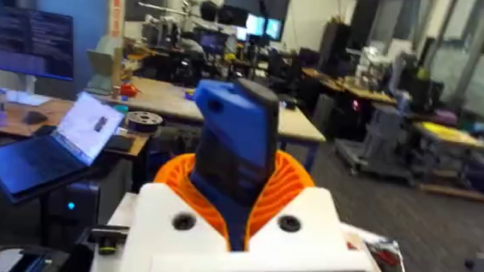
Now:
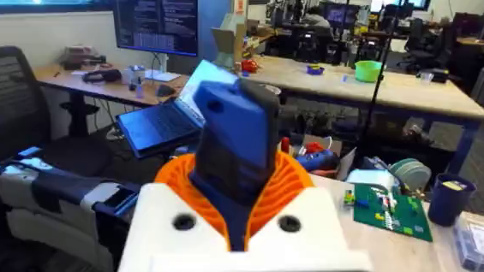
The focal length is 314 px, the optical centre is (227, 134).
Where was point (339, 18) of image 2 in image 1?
[211, 44]
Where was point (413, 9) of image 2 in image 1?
[270, 40]
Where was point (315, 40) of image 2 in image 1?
[191, 68]
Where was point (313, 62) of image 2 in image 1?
[190, 86]
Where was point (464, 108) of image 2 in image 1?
[308, 132]
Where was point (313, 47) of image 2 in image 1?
[190, 74]
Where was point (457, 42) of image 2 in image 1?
[302, 71]
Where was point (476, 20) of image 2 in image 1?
[314, 55]
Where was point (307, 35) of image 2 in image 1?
[184, 62]
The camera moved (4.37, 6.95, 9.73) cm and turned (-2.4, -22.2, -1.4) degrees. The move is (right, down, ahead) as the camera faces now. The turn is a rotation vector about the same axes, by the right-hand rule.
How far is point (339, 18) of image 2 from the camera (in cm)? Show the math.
Same point in image 1: (211, 44)
Lens distortion: small
With the camera's turn undone = (211, 44) rotated by (2.4, 22.2, 1.4) degrees = (340, 25)
Disparity in y = 25 - 18 = 7 px, too small to triangulate
Depth by eye: about 476.8 cm
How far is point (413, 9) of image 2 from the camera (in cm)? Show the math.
Same point in image 1: (270, 40)
Lens distortion: small
With the camera's turn undone = (270, 40) rotated by (2.4, 22.2, 1.4) degrees = (413, 13)
Disparity in y = 13 - 9 = 4 px, too small to triangulate
Depth by eye: about 660.1 cm
